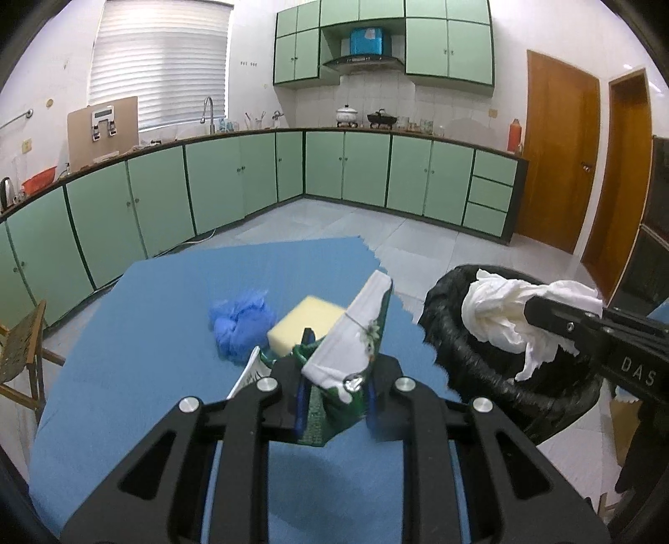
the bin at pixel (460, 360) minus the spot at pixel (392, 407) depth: 193 mm
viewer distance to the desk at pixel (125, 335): 283 mm
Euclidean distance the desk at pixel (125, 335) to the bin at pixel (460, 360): 464 mm
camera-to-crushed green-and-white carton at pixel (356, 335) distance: 78 mm
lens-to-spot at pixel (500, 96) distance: 1659 mm
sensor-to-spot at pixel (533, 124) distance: 1606 mm
